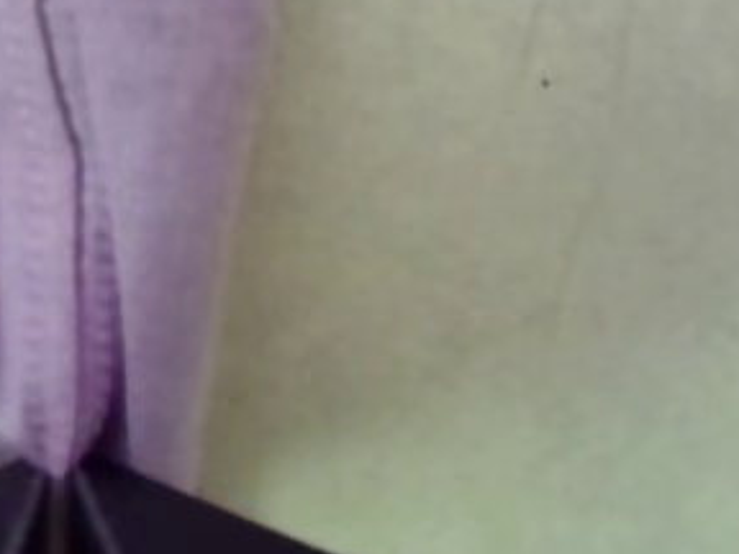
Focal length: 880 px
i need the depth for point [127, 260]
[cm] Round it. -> 9
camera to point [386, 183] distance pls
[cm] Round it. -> 10
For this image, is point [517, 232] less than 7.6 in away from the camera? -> yep
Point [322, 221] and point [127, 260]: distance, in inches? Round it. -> 1
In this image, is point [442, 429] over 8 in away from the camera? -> nope
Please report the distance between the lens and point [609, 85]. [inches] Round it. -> 4
